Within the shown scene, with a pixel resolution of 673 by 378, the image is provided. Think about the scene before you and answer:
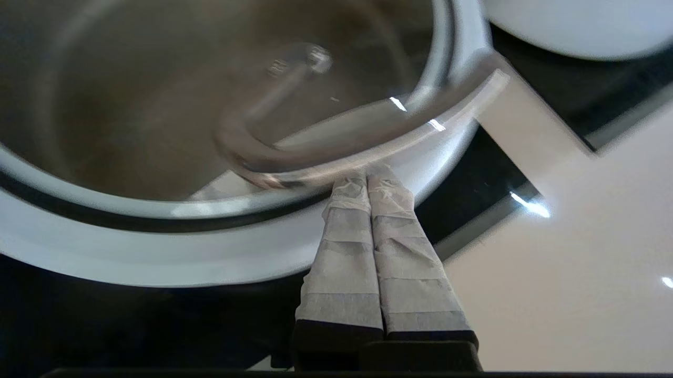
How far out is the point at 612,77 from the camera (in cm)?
39.1

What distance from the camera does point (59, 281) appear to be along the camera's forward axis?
24.4 centimetres

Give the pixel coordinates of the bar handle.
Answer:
(294, 153)

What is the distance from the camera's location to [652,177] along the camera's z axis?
0.359 m

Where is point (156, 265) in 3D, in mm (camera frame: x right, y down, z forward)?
(-74, 29, 142)

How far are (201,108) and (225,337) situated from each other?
191 mm

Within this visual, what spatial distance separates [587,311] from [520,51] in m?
0.282

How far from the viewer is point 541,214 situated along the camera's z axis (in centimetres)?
33.2

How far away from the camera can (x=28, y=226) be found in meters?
0.143

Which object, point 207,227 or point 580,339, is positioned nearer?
point 207,227

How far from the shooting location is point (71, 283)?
0.801 ft

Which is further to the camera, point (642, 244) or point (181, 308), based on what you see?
point (642, 244)

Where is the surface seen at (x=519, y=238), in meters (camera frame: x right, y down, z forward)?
(0.173, 0.041, 0.324)

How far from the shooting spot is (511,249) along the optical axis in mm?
319

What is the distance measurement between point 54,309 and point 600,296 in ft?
1.454

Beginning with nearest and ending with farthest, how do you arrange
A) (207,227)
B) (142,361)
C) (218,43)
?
(207,227) < (142,361) < (218,43)

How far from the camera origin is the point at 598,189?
349 millimetres

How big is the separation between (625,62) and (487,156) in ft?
0.755
